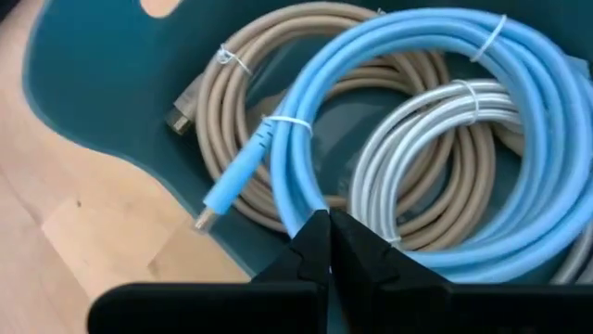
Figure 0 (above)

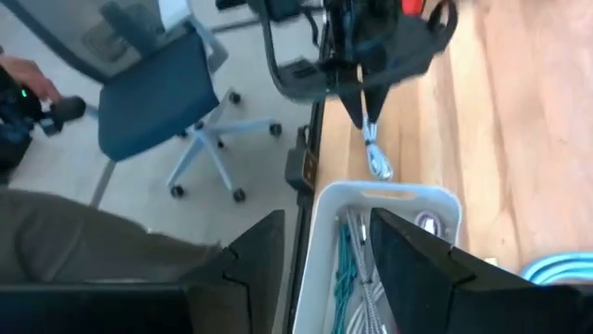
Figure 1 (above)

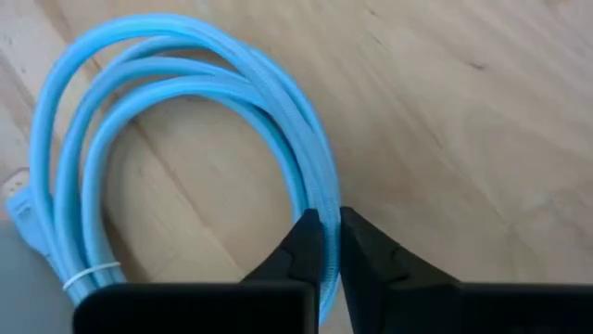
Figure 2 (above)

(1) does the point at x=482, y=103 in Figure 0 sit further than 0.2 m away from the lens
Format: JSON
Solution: {"estimate": false}
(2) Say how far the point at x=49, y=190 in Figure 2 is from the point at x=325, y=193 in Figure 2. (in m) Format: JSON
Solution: {"estimate_m": 0.104}
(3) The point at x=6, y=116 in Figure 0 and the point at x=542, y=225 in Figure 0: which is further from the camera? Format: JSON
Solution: {"estimate": "point at x=6, y=116 in Figure 0"}
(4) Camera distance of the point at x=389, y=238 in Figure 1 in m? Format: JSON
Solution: {"estimate_m": 0.088}
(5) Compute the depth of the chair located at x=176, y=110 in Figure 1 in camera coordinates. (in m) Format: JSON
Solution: {"estimate_m": 1.042}
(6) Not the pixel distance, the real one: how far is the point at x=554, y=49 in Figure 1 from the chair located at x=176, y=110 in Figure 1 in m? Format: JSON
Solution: {"estimate_m": 1.001}
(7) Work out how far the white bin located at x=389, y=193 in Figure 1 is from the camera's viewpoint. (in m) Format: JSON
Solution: {"estimate_m": 0.334}
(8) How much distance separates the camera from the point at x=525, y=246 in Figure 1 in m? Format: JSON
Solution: {"estimate_m": 0.308}
